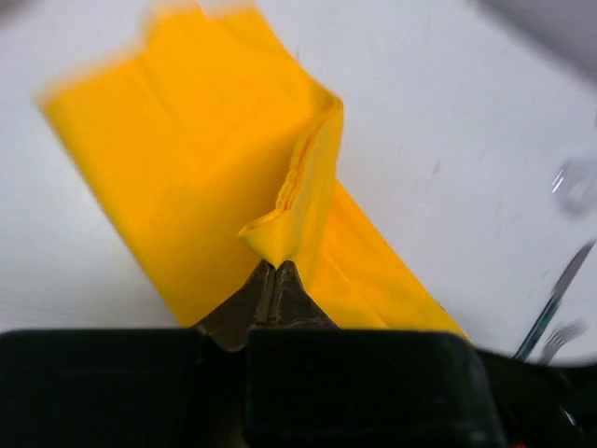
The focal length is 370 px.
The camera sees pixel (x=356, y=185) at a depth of 39.5 cm.
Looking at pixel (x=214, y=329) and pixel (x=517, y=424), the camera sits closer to pixel (x=214, y=329).
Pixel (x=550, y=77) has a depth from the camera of 51.5 cm.
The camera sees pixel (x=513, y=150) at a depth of 48.4 cm.
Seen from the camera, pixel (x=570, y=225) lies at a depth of 52.5 cm.
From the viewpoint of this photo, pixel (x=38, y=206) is 28.7 cm away.
